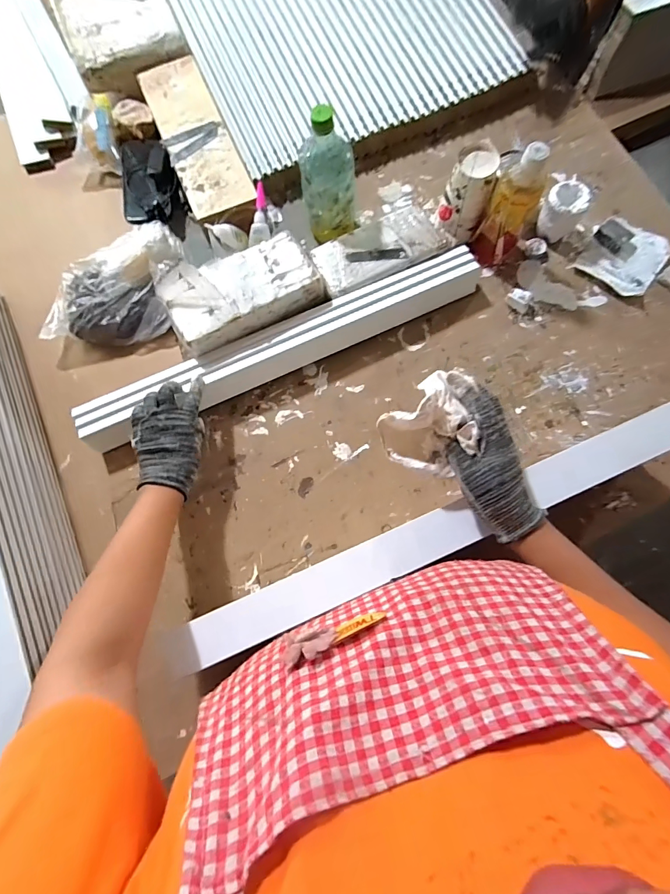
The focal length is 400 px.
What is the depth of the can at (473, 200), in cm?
65.3
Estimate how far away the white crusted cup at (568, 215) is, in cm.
66.5
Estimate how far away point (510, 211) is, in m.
0.585
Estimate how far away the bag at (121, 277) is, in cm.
65.6
